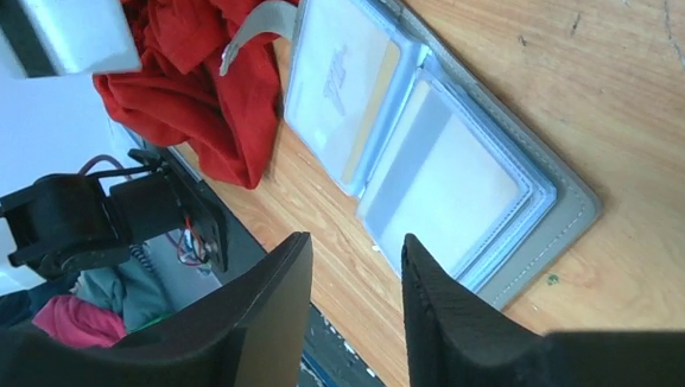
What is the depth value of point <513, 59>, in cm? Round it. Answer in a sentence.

Measured from the camera, point <513, 59> is 16 centimeters away.

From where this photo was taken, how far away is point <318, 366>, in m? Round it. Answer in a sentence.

Seen from the camera, point <318, 366> lies at a depth of 0.40 meters.

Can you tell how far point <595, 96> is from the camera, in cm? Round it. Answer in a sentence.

In camera coordinates, point <595, 96> has a depth of 14 centimeters.

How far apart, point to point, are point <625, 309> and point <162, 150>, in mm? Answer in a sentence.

Point <162, 150> lies at a distance from point <625, 309> of about 497 millimeters.

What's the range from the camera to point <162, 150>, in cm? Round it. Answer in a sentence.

Looking through the camera, point <162, 150> is about 56 centimeters away.

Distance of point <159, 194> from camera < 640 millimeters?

Yes

